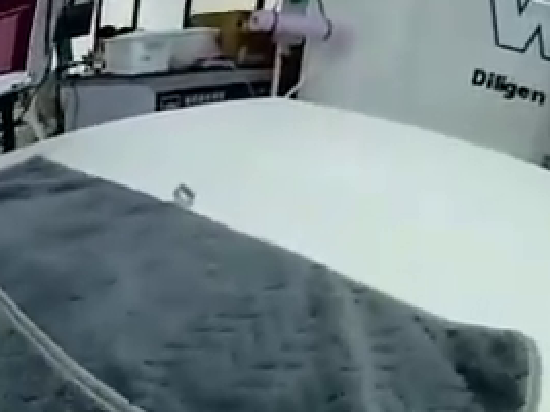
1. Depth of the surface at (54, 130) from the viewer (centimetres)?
338.8 centimetres
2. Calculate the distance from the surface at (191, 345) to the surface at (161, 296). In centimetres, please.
5.8 centimetres
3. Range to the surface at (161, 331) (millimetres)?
235 millimetres
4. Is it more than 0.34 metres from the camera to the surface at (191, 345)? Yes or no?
no
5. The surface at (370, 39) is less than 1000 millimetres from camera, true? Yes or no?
no
